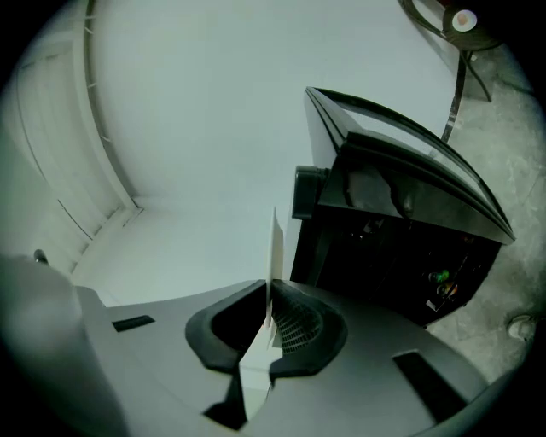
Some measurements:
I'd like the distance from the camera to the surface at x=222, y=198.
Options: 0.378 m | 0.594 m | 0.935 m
0.935 m
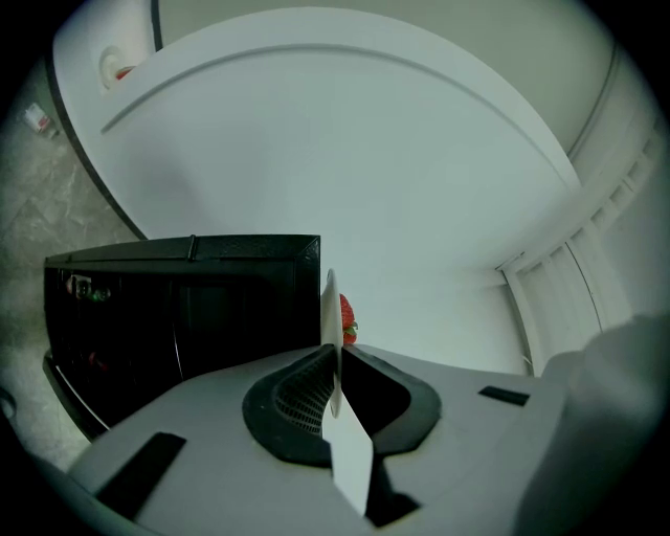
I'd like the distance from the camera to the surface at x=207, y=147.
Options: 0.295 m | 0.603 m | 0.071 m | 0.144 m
0.295 m
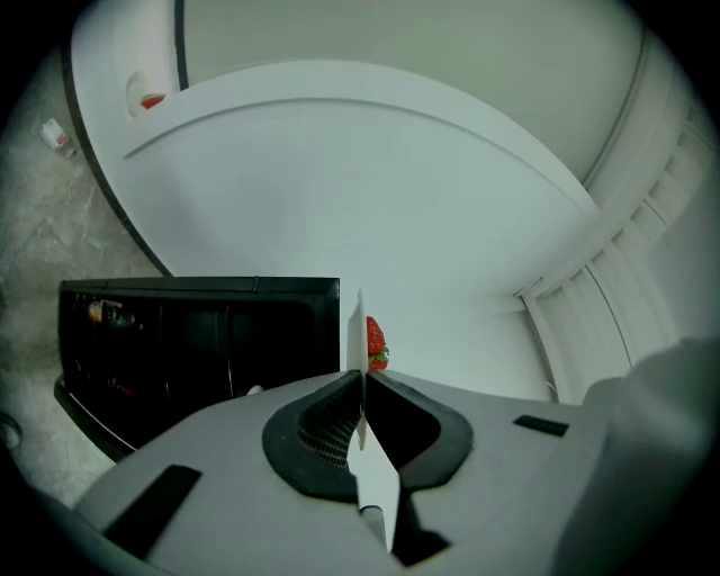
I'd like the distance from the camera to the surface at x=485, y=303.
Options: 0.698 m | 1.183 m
1.183 m
